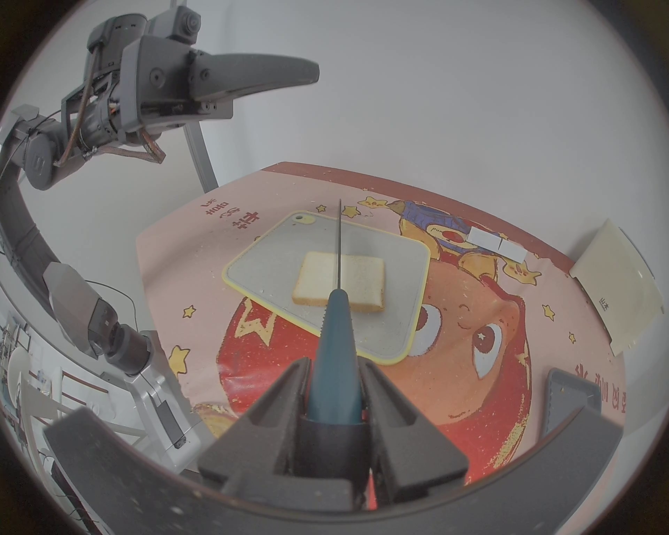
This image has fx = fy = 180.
Please tell me whether the point at [221, 347] or the point at [310, 259] is farther from the camera. Reply in plain English. Answer: I think the point at [310, 259].
Tell me the distance between the point at [452, 302] and the point at [275, 347]. No need to be exact. Reply in plain English. Answer: It comes to 208 millimeters.
How much farther than the point at [275, 347] is the point at [315, 293] from the camera? No need to be exact. Reply in plain English. Answer: It's 33 millimeters farther away.
Where along the depth axis is the point at [452, 302], counting from the camera? No need to be exact. Reply in plain English. Answer: 196 millimeters, roughly.
Depth reading at the point at [328, 258]? No need to be exact. Reply in plain English. Answer: It's about 236 millimeters away.
camera to the point at [176, 283] distance pls
No need to be exact. Reply in plain English. Answer: Maybe 227 millimeters.
